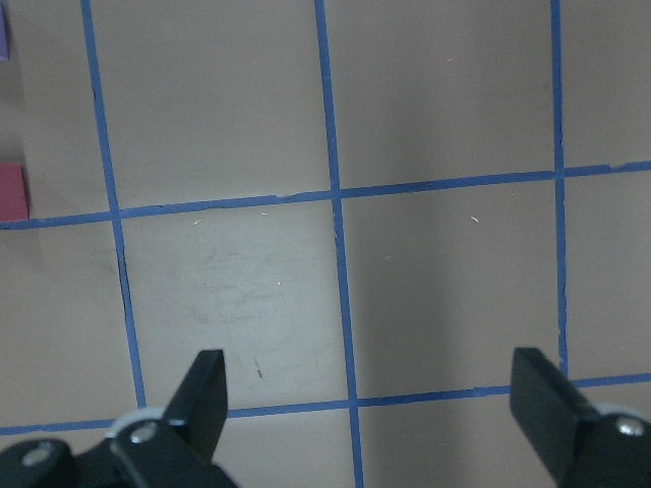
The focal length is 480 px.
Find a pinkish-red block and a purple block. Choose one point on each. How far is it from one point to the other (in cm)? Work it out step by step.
Pinkish-red block: at (12, 185), depth ≈ 49.3 cm
Purple block: at (3, 31), depth ≈ 48.3 cm
Gap across the image ≈ 15.7 cm
Depth gap = 49.3 - 48.3 = 1.0 cm
Distance = sqrt(gap across the image^2 + depth gap^2) = sqrt(15.7^2 + 1.0^2) = 15.7 cm
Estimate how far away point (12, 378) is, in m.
0.537
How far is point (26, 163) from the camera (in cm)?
50.6
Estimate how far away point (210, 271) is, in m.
0.523
